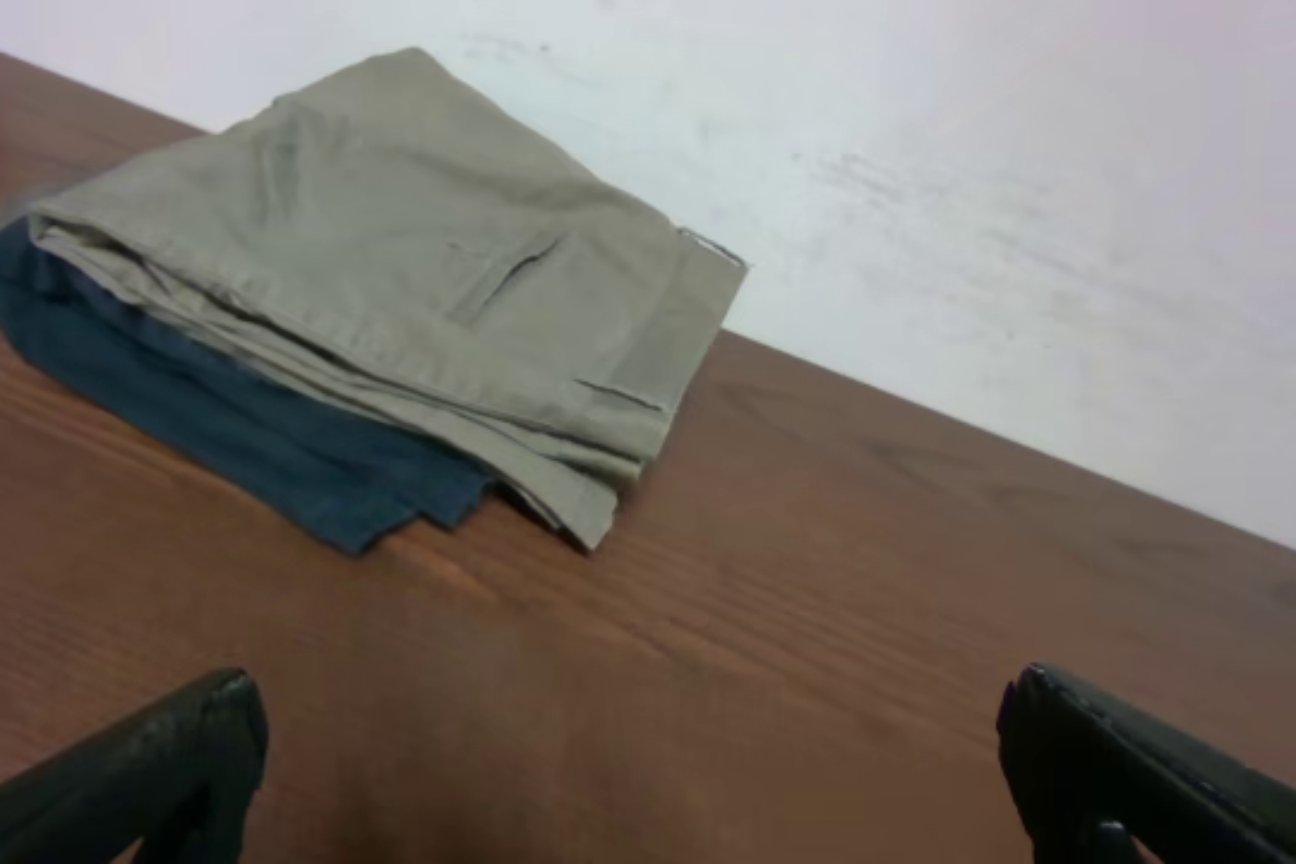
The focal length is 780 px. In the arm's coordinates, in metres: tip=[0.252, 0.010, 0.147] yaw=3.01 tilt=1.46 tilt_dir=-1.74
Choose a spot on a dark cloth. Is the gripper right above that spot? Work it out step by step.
Dark cloth: at (339, 469)
Where the gripper would land: below the image
Error right in the image ≈ -0.077 m
Error up in the image ≈ 0.197 m
Image right, in the arm's axes = (cos(yaw), sin(yaw)) = (cos(3.01), sin(3.01)) = (-0.991, 0.131)
Image up, in the arm's axes = (-sin(yaw), cos(yaw)) = (-0.131, -0.991)
Move = error right × image right + error up × image up = -0.077 × (-0.991, 0.131) + 0.197 × (-0.131, -0.991) = (0.050, -0.205) m
Target = tip + move = (0.252, 0.010) + (0.050, -0.205) = (0.302, -0.195) m
Distance to move = √(0.050² + (-0.205)²) = 0.211 m
Lined up (within 0.02 m)? 0.211 ≥ 0.02, so no
